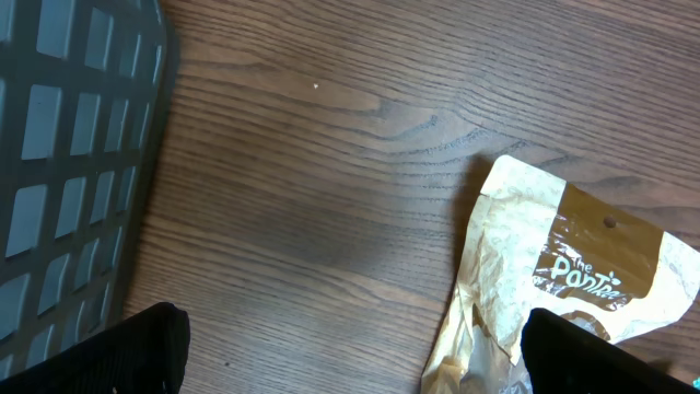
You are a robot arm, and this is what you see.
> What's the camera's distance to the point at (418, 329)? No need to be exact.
10 inches
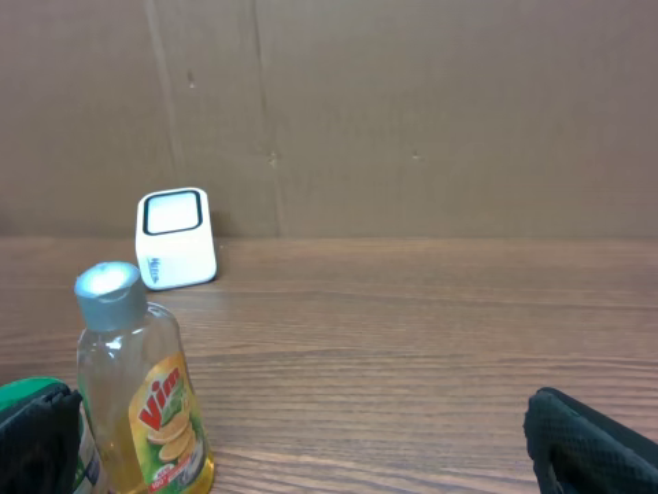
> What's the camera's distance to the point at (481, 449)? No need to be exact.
12 inches
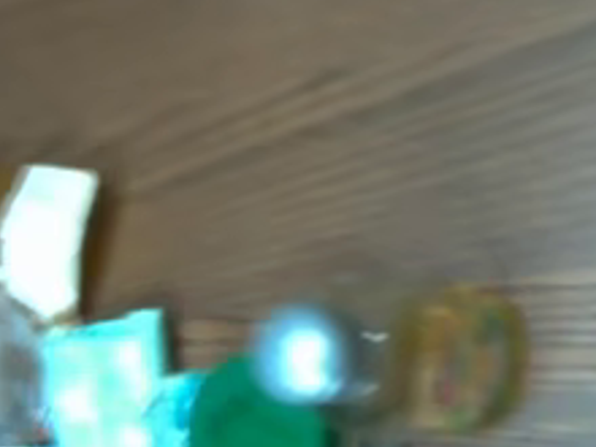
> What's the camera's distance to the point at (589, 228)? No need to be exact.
15 inches
